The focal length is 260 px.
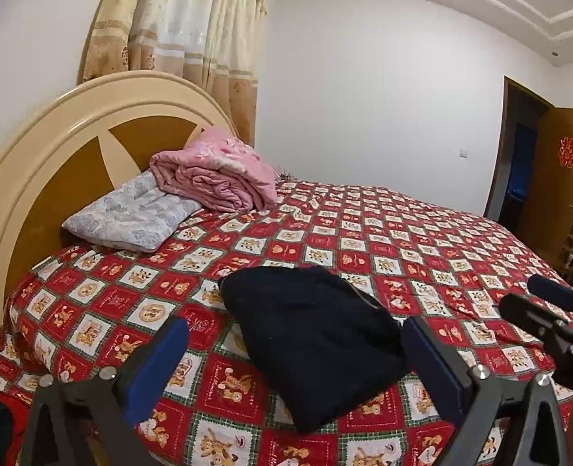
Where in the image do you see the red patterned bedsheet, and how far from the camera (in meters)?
(446, 252), 0.794 meters

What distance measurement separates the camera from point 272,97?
2.082 meters

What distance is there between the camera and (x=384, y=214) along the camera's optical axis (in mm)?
1103

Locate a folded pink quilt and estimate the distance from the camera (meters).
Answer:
[220, 176], 0.897 meters

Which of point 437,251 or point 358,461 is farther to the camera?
point 437,251

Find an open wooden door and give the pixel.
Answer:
(560, 181)

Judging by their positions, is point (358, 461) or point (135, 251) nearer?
point (358, 461)

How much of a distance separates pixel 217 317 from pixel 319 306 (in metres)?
0.175

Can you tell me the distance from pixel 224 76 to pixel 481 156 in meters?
2.450

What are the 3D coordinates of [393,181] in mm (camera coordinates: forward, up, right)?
(2234, 497, 1004)

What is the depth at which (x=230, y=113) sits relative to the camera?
157.0 centimetres

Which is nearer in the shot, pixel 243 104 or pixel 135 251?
pixel 135 251

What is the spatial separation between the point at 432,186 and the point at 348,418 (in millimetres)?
2458

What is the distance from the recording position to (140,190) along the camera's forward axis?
2.660 feet

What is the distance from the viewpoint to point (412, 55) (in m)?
1.753

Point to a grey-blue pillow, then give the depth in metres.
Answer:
(133, 217), 0.644 metres

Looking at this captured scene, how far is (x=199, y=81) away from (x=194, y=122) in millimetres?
247

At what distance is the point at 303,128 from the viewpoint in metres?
2.166

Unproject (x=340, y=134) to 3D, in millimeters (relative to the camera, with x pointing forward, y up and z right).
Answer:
(2145, 889, 478)

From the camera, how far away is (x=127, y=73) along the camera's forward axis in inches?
24.76

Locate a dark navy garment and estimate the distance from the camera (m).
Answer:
[317,343], 0.320 m

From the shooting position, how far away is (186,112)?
104.6cm

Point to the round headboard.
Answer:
(50, 159)
